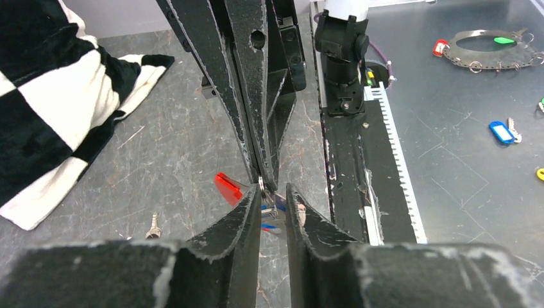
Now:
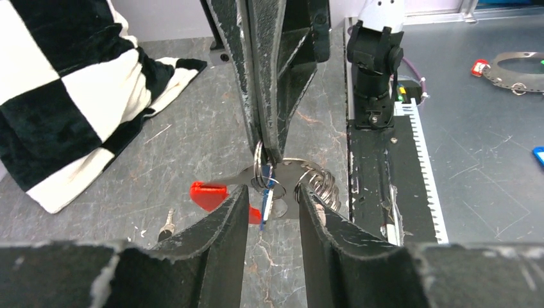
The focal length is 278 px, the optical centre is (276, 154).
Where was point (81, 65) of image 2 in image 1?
[38, 72]
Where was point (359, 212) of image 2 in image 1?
[338, 198]
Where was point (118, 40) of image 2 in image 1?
[76, 41]
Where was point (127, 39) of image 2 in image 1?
[86, 40]
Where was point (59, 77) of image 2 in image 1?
[15, 88]
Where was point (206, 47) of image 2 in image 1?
[172, 41]
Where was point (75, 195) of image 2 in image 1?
[51, 208]
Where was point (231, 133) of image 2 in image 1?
[207, 130]
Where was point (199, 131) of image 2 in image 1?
[174, 130]
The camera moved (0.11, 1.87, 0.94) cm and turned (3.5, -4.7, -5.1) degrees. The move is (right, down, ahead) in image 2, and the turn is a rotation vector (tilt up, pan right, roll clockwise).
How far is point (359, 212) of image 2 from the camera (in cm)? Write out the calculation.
Match in image 1: (338, 198)
Lens distortion: small
With the camera's turn undone = (338, 198) rotated by (-3.5, 4.7, 5.1) degrees = (358, 223)
Disparity in y = 223 - 212 = 11 px
Pixels from centre = 223 - 154 = 69 px
Depth = (focal length · move down - pixels from centre · move ahead) / disparity = (278 · 1.87 - 69 · 0.94) / 11 = (519.86 - 64.86) / 11 = 455 / 11 = 41.4 cm
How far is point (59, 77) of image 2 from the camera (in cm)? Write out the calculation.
Match in image 1: (15, 88)
Lens distortion: small
With the camera's turn undone = (15, 88) rotated by (-3.5, 4.7, 5.1) degrees = (64, 89)
Disparity in y = 89 - 77 = 12 px
Pixels from centre = 89 - 154 = -65 px
Depth = (focal length · move down - pixels from centre · move ahead) / disparity = (278 · 1.87 - (-65) · 0.94) / 12 = (519.86 - (-61.1)) / 12 = 580.96 / 12 = 48.4 cm
